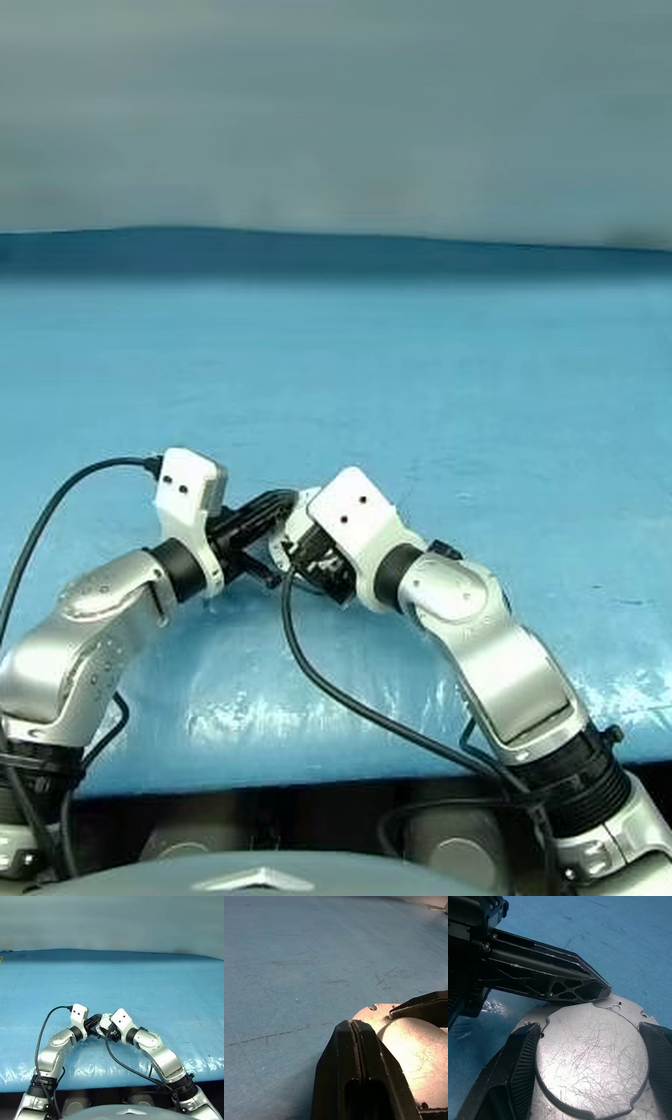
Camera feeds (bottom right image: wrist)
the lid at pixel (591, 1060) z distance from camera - 8.8 cm
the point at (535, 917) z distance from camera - 23.8 cm
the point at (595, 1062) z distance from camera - 8.7 cm
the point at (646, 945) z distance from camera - 22.1 cm
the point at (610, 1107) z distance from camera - 7.4 cm
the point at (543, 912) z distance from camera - 24.5 cm
